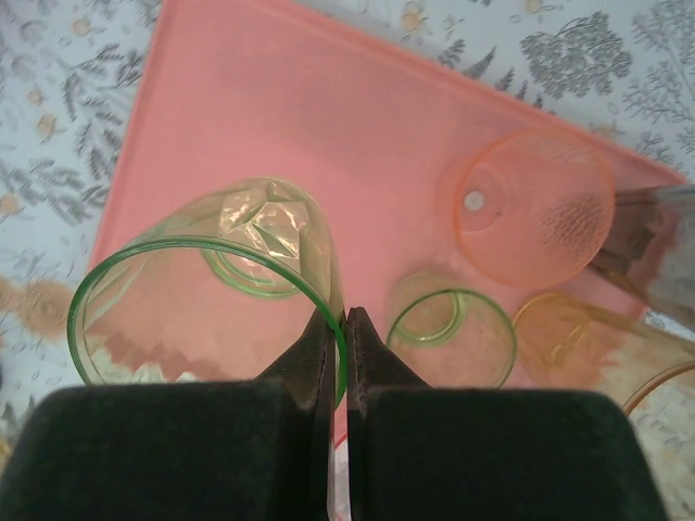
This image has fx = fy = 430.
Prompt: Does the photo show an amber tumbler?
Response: yes

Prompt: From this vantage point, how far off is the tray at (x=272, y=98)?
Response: About 280 millimetres.

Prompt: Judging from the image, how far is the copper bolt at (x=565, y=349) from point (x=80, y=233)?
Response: I don't see any copper bolt in this image.

